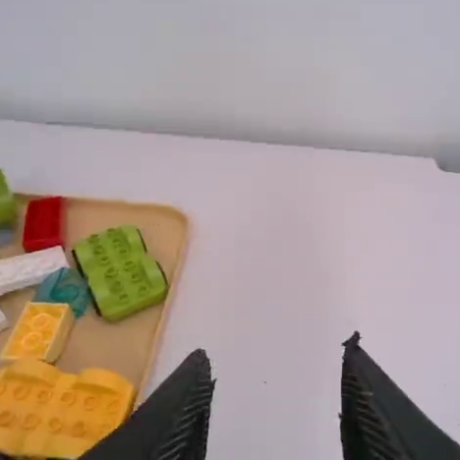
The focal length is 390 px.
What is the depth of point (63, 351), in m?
0.30
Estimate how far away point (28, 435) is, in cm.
23.8
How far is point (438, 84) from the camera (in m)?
0.51
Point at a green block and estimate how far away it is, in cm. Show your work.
Position in the image: (121, 271)
Endpoints: (88, 285), (152, 257)
Span in pixels = sqrt((152 - 88)**2 + (285 - 257)**2) = 70 px
True span ~ 5.6 cm
Depth = focal length * true span / span in pixels = 390 * 5.6 / 70 = 31.2 cm
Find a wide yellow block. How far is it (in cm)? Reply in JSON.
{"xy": [49, 408], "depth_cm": 25.1}
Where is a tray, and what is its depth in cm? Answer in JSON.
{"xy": [165, 225], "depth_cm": 41.2}
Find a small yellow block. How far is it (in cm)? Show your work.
Position in the image: (38, 330)
Endpoints: (28, 359), (56, 303)
Span in pixels = sqrt((56 - 28)**2 + (359 - 303)**2) = 63 px
True span ~ 4.6 cm
Depth = focal length * true span / span in pixels = 390 * 4.6 / 63 = 28.5 cm
